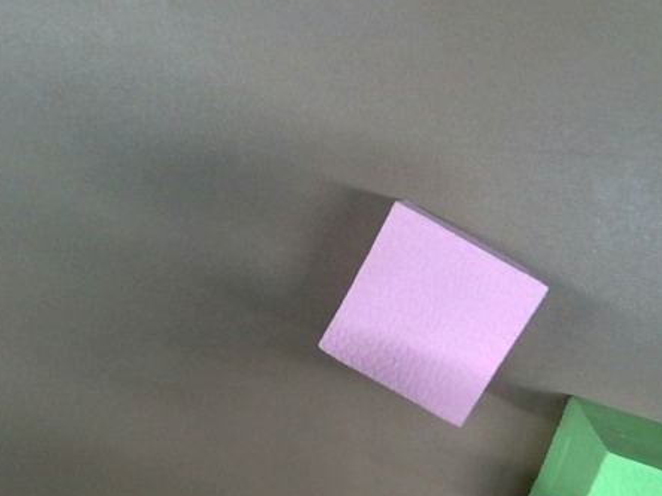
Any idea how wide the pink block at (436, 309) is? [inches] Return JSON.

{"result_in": 2.3}

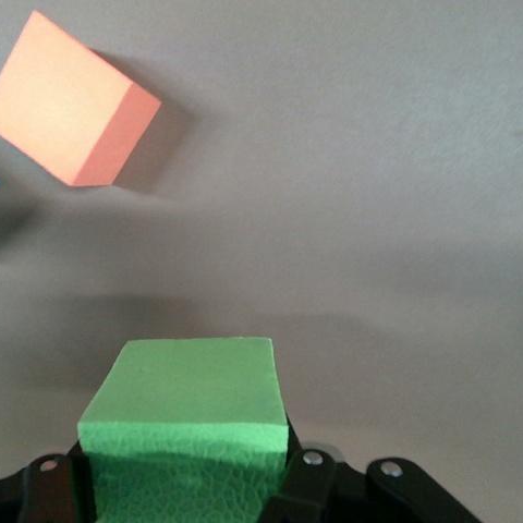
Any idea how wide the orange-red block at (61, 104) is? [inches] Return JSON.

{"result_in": 3.2}

